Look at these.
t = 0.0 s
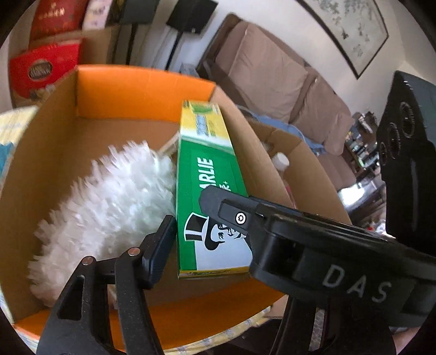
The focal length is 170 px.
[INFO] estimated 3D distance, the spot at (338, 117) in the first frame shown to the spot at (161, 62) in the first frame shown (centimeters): 157.3
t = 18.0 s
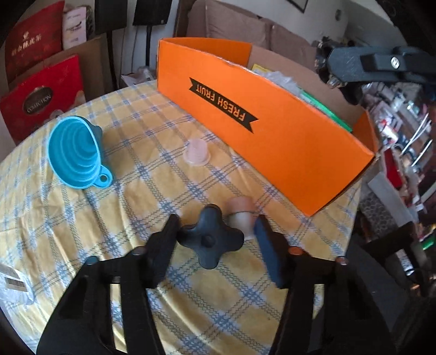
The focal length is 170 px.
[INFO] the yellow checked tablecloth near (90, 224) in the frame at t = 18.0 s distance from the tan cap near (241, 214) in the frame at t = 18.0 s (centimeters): 12.3
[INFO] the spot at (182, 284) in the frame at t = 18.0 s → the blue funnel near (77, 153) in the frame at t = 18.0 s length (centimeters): 15.9
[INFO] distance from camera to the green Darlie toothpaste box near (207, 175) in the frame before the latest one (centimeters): 13.1
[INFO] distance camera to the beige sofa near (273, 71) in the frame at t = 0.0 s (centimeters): 75.1
